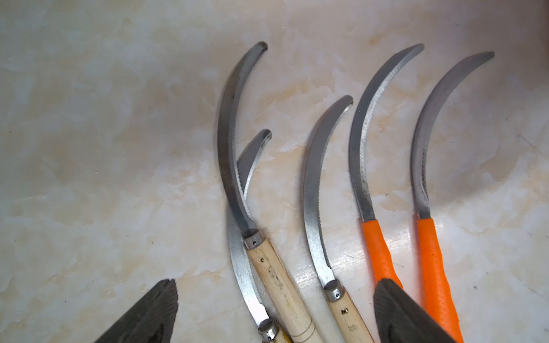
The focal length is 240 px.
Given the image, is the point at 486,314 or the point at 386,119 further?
the point at 486,314

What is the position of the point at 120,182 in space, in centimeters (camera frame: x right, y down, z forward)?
(-13.4, 0.8, 21.1)

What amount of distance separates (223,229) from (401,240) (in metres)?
0.167

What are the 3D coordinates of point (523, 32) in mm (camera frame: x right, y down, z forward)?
(245, -129, 234)

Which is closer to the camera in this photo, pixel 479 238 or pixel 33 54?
pixel 33 54

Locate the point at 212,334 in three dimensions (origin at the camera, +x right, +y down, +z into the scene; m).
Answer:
(-0.056, 0.135, 0.226)

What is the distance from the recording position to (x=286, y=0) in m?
0.213

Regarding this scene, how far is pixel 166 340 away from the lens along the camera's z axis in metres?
0.094

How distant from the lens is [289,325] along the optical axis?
210 millimetres

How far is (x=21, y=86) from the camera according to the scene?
0.199m

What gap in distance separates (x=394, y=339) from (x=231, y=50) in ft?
0.702

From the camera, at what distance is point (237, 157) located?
0.717ft

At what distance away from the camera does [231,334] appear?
8.95 inches

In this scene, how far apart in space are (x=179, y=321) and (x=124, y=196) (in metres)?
0.113

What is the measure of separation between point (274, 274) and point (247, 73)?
16.3cm

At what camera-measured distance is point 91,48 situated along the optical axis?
20.2 centimetres

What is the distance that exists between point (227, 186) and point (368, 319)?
0.176 meters

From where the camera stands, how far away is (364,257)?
0.234 meters

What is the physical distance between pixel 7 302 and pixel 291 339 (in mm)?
242

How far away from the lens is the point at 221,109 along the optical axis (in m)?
0.211
